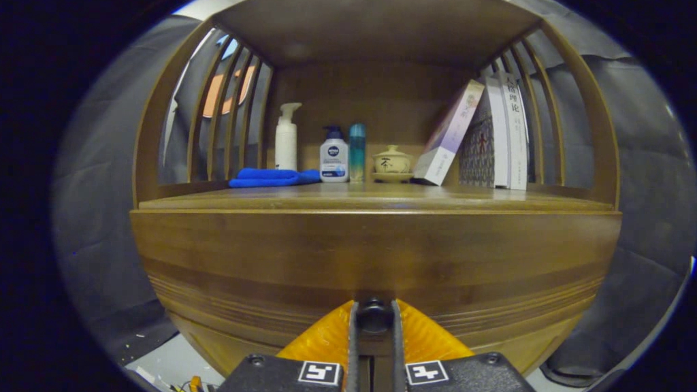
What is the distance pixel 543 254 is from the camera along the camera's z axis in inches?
4.38

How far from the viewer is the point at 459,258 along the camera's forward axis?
12.2cm

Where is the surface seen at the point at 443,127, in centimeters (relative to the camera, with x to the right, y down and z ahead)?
(16.3, -14.4, 34.7)

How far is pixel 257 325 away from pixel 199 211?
0.12 m

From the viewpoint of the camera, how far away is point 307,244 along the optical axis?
0.441 feet

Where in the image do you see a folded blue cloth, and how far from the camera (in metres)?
(270,177), 0.363 metres

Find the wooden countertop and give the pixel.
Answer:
(468, 201)

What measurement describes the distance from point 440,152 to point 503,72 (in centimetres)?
25.0

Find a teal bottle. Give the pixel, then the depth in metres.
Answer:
[357, 153], 0.453 metres

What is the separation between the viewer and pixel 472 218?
12.0 centimetres

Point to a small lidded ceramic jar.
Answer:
(392, 161)

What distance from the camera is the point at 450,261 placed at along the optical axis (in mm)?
123

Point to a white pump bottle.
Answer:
[286, 139]

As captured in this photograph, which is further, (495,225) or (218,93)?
(218,93)

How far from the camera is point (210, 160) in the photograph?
12.14 inches

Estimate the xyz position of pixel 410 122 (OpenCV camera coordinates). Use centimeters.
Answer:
(13.5, -19.6, 45.9)

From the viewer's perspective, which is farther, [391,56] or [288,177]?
[391,56]

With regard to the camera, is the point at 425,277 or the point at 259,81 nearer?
the point at 425,277

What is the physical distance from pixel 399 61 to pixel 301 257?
0.56m

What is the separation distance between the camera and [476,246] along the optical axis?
0.12m

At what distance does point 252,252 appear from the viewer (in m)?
0.14

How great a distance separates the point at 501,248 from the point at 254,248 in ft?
0.56
